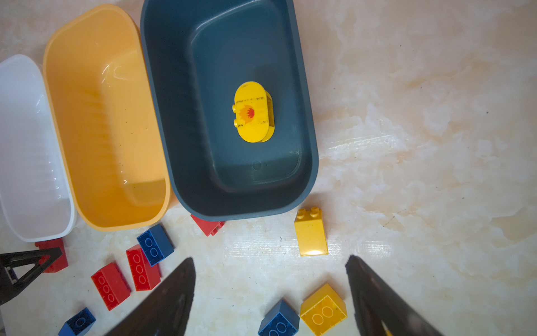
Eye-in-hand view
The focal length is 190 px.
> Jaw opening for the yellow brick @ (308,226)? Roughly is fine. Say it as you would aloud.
Three centimetres.
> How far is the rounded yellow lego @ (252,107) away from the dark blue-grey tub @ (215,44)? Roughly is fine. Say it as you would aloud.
Eleven centimetres.
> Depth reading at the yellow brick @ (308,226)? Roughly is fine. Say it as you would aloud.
Twenty-one centimetres.
